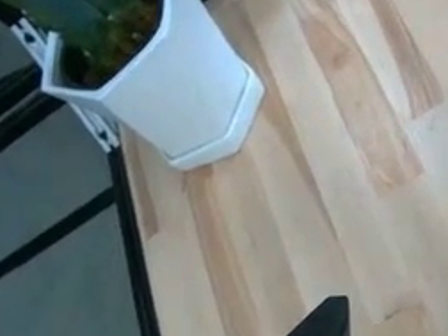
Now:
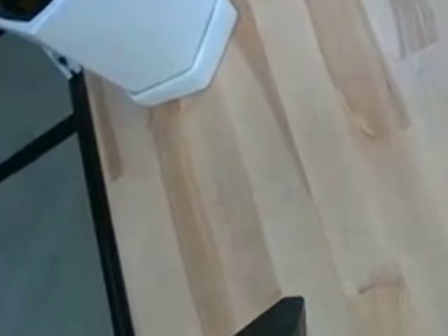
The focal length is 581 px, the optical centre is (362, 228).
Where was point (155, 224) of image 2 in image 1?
[190, 274]
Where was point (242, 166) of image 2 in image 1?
[272, 216]
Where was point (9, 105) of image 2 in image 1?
[15, 203]
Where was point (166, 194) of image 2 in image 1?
[200, 246]
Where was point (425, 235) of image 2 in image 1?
[442, 264]
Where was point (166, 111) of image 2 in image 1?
[200, 174]
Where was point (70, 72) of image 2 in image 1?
[109, 146]
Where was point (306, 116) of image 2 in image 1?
[330, 170]
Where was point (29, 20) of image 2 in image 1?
[96, 89]
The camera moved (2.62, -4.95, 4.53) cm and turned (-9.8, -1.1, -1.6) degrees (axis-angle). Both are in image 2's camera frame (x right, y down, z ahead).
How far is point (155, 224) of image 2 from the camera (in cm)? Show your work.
Match in image 1: (190, 274)
Lens distortion: small
With the camera's turn undone = (190, 274) rotated by (9.8, 1.1, 1.6) degrees = (202, 170)
Shift in y = 170 - 224 = -54 px
Pixels from centre = 170 - 228 = -58 px
Depth = (focal length * move down - pixels from centre * move ahead) / shift = (581 * (-4.95) - (-58) * 4.53) / (-54) = (-2875.95 - (-262.74)) / (-54) = -2613.21 / (-54) = 48.4 cm
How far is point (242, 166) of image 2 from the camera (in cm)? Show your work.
Match in image 1: (272, 216)
Lens distortion: small
With the camera's turn undone = (272, 216) rotated by (9.8, 1.1, 1.6) degrees = (284, 113)
Shift in y = 113 - 166 = -53 px
Pixels from centre = 113 - 228 = -115 px
Depth = (focal length * move down - pixels from centre * move ahead) / shift = (581 * (-4.95) - (-115) * 4.53) / (-53) = (-2875.95 - (-520.95)) / (-53) = -2355 / (-53) = 44.4 cm
